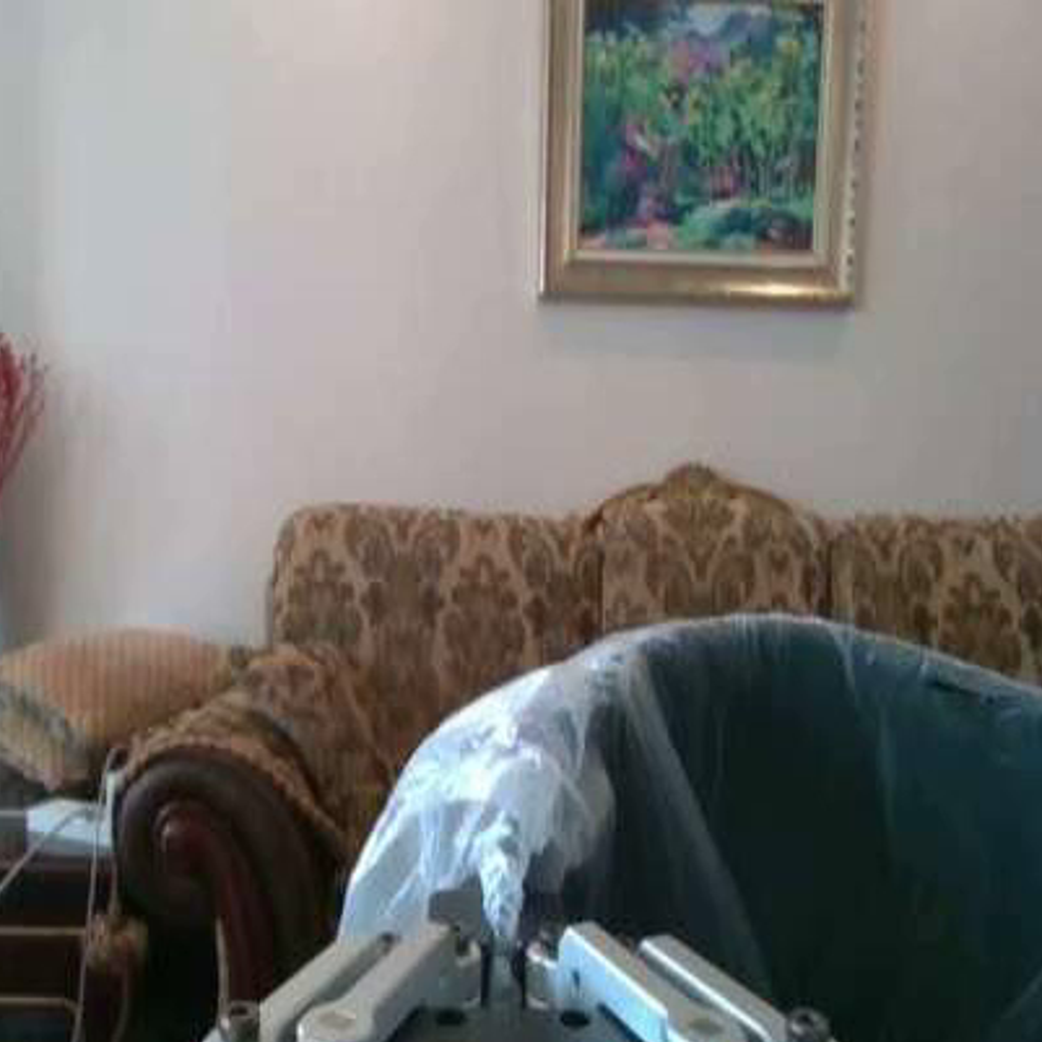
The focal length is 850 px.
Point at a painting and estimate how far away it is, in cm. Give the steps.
Position in the image: (702, 128)
Opposite edges: (546, 144), (857, 152)
Apparent span = √((857 − 546)² + (152 − 144)²) = 311 px
True span ≈ 79.5 cm
Depth = focal length × true span ÷ apparent span = 850 × 79.5 ÷ 311 = 217.3 cm
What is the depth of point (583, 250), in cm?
217.1
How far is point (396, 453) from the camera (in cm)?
220.1
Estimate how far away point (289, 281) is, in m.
2.182
